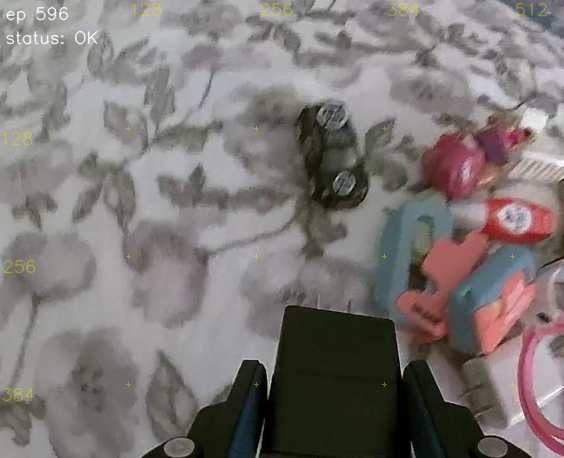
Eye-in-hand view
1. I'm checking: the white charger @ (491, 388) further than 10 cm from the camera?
yep
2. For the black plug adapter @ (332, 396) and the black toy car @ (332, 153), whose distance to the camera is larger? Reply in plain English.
Measured from the camera, the farther of the black plug adapter @ (332, 396) and the black toy car @ (332, 153) is the black toy car.
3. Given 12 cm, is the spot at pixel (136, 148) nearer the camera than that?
nope
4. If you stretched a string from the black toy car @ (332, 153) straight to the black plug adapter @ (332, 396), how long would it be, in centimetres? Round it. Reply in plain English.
The Euclidean distance from the black toy car @ (332, 153) to the black plug adapter @ (332, 396) measures 15 cm.
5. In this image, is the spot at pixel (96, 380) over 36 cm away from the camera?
nope
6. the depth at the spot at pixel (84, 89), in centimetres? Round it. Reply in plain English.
Looking through the camera, the spot at pixel (84, 89) is about 28 cm away.
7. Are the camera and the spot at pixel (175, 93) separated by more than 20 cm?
yep
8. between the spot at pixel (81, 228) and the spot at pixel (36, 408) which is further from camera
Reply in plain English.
Depth comparison of the spot at pixel (81, 228) and the spot at pixel (36, 408): the farther is the spot at pixel (81, 228).
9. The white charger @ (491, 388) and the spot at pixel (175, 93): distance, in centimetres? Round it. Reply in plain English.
The direct distance between the white charger @ (491, 388) and the spot at pixel (175, 93) works out to 27 cm.
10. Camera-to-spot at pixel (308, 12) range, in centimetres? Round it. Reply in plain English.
The spot at pixel (308, 12) is at a depth of 34 cm.
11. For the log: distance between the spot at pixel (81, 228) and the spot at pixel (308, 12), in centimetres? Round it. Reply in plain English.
The spot at pixel (81, 228) and the spot at pixel (308, 12) are 27 cm apart.
